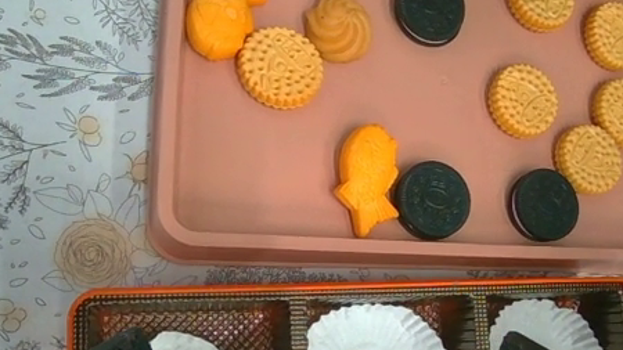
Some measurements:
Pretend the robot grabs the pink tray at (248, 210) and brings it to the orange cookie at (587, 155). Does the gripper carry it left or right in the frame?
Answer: right
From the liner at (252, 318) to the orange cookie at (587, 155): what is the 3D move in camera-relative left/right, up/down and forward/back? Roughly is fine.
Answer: 0.21 m right; 0.10 m up; 0.06 m forward
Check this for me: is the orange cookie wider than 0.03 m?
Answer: yes
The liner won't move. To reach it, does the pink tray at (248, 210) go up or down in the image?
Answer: down
